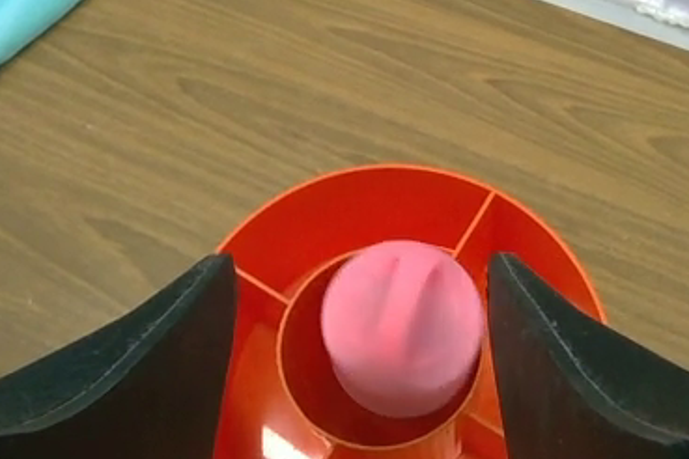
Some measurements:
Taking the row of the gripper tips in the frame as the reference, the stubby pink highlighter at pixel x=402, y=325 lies below it.
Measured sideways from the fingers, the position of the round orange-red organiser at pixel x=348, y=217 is 0.9cm left.
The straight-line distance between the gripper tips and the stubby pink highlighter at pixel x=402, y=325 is 4.3cm.
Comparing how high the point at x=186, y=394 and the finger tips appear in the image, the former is lower.
